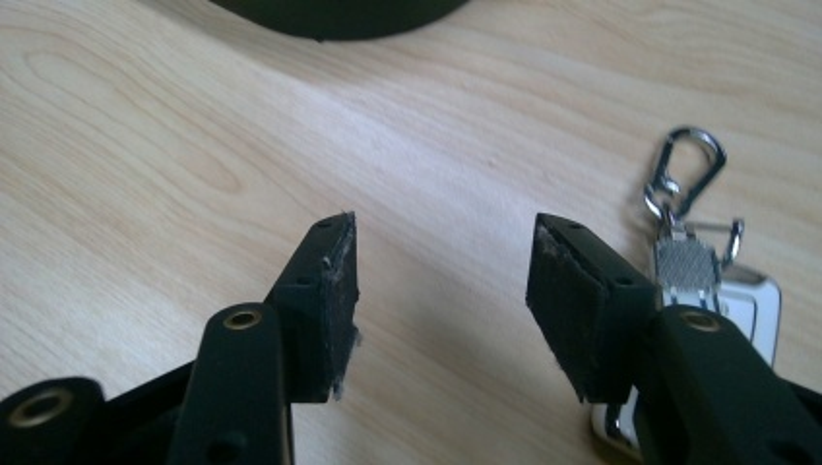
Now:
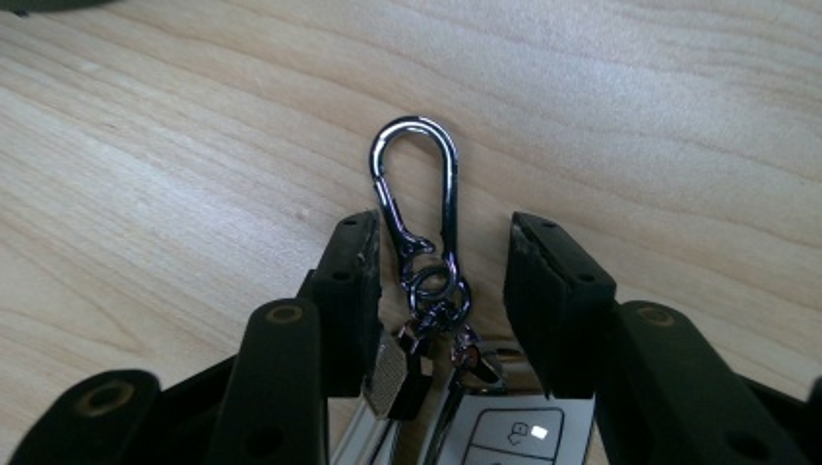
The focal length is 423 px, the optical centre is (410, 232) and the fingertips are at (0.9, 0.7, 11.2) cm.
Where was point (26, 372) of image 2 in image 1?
[234, 270]
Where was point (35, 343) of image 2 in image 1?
[258, 249]
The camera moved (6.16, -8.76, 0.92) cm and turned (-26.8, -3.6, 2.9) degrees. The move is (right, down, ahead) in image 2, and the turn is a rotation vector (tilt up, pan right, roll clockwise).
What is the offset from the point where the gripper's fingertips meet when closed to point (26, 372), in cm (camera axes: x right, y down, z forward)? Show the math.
Same point in image 1: (234, 270)
Lens distortion: small
Without the rotation = (234, 270) rotated by (26.8, 3.6, -2.9) degrees = (251, 75)
Parallax in y = 75 − 372 = -297 px
Pixels from centre = 75 − 232 = -157 px
Depth = (focal length × move down − pixels from centre × move ahead) ÷ parallax = (423 × (-8.76) − (-157) × 0.92) ÷ (-297) = (-3705.48 − (-144.44)) ÷ (-297) = -3561.04 ÷ (-297) = 12.0 cm
Right of the camera = (x − centre x) × depth ÷ focal length = (26 − 410) × 12.0 ÷ 423 = -10.9 cm
Down from the camera = (y − centre y) × depth ÷ focal length = (372 − 232) × 12.0 ÷ 423 = 4.0 cm
From the fingertips = (right, down, depth) − fingertips = (-10.9, 4.0, 12.0) − (0.9, 0.7, 11.2) = (-11.8, 3.3, 0.8) cm
Between the fingers? no
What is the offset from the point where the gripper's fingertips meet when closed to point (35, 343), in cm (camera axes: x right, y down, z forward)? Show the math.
Same point in image 1: (258, 249)
Lens distortion: small
Without the rotation = (258, 249) rotated by (26.8, 3.6, -2.9) degrees = (271, 49)
Parallax in y = 49 − 343 = -294 px
Pixels from centre = 49 − 232 = -183 px
Depth = (focal length × move down − pixels from centre × move ahead) ÷ parallax = (423 × (-8.76) − (-183) × 0.92) ÷ (-294) = (-3705.48 − (-168.36)) ÷ (-294) = -3537.12 ÷ (-294) = 12.0 cm
Right of the camera = (x − centre x) × depth ÷ focal length = (35 − 410) × 12.0 ÷ 423 = -10.6 cm
Down from the camera = (y − centre y) × depth ÷ focal length = (343 − 232) × 12.0 ÷ 423 = 3.1 cm
From the fingertips = (right, down, depth) − fingertips = (-10.6, 3.1, 12.0) − (0.9, 0.7, 11.2) = (-11.5, 2.4, 0.8) cm
Between the fingers? no
